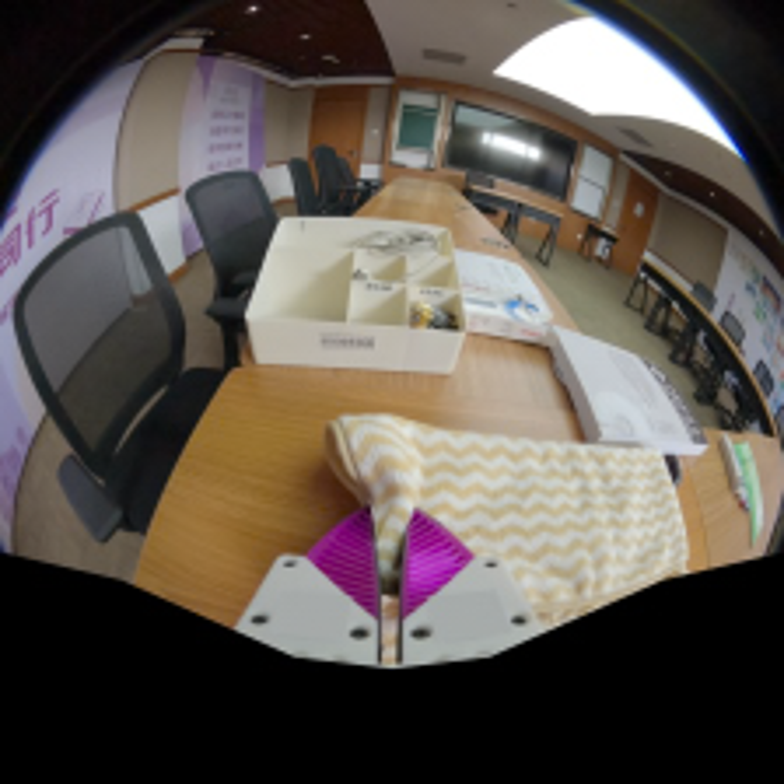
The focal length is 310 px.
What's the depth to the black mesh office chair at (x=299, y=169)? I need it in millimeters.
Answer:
Roughly 1224 mm from the viewpoint.
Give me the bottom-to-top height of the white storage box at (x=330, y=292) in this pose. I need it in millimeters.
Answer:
Its top is 106 mm up.
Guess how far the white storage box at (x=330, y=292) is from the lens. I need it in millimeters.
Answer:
Close to 346 mm.
